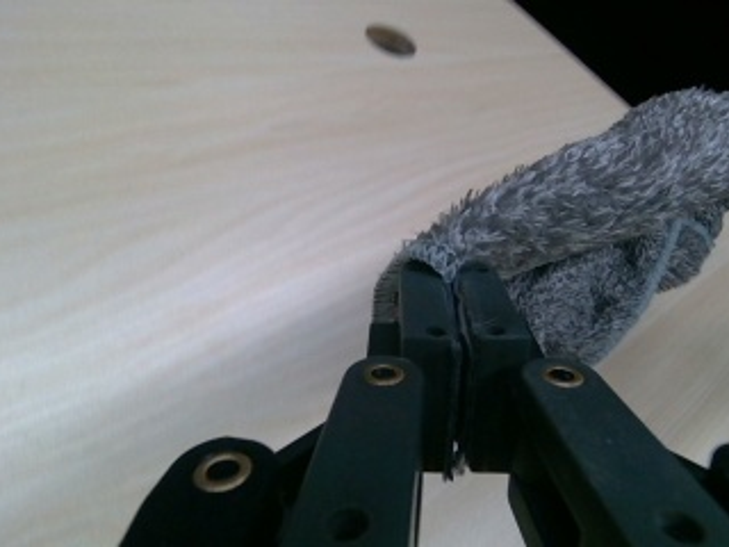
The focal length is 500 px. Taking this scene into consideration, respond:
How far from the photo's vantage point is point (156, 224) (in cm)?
26.4

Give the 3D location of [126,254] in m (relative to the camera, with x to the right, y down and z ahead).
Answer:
(-0.115, -0.009, 0.249)

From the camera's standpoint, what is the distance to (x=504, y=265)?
0.498 feet

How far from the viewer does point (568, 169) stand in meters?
0.144

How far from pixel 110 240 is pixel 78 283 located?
28 millimetres

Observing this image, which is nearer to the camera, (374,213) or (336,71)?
(374,213)

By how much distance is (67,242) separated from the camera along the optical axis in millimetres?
244

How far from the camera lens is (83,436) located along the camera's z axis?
0.652 feet

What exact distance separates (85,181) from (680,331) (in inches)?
15.48

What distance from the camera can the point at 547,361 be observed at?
0.076 m

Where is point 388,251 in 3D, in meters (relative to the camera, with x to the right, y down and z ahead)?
(0.015, -0.013, 0.302)

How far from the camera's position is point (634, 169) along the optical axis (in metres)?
0.140

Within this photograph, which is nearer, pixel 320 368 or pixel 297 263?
pixel 320 368

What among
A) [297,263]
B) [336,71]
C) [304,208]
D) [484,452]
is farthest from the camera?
[336,71]

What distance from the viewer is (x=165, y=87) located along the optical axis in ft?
1.073

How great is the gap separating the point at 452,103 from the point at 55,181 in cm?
30.3

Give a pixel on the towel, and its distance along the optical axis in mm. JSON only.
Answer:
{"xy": [613, 194], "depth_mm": 140}

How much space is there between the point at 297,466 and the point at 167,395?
16.8 cm
